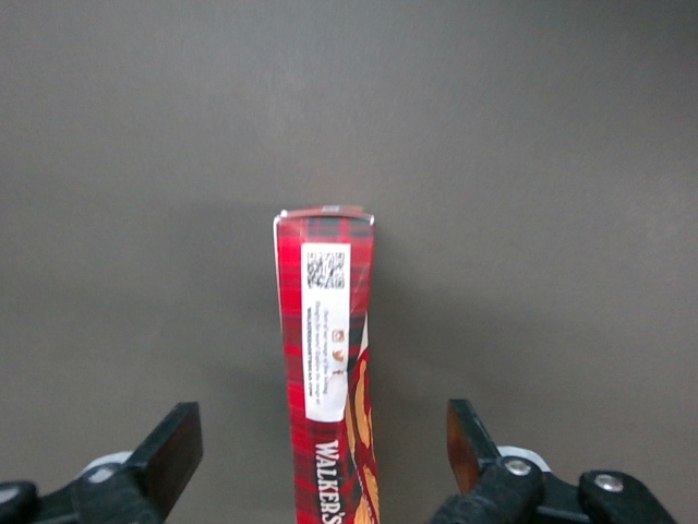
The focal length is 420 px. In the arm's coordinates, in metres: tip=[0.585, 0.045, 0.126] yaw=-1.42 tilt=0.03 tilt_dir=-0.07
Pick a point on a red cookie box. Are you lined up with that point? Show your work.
Red cookie box: pixel (328, 349)
Where the gripper would land: (322, 388)
Gap right in the image: about 0.003 m
Gap up in the image: about 0.017 m
Image right, in the arm's axes = (cos(yaw), sin(yaw)) = (cos(-1.42), sin(-1.42)) = (0.150, -0.989)
Image up, in the arm's axes = (-sin(yaw), cos(yaw)) = (0.989, 0.150)
Move = gap right * image right + gap up * image up = 0.003 * (0.150, -0.989) + 0.017 * (0.989, 0.150) = (0.017, 0.000) m
New position = tip + move = (0.585, 0.045) + (0.017, 0.000) = (0.602, 0.045) m
Length of the move = sqrt(0.017^2 + 0.000^2) = 0.017 m
Lined up (within 0.02 m)? 0.017 < 0.02, so yes
